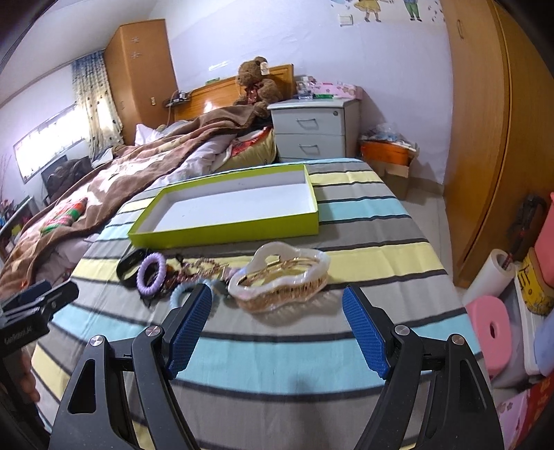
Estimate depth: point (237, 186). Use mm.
378mm

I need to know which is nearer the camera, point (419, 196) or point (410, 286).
point (410, 286)

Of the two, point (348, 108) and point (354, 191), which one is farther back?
point (348, 108)

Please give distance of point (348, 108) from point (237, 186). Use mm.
849mm

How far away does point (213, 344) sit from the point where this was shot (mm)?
165mm

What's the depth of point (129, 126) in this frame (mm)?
1824mm

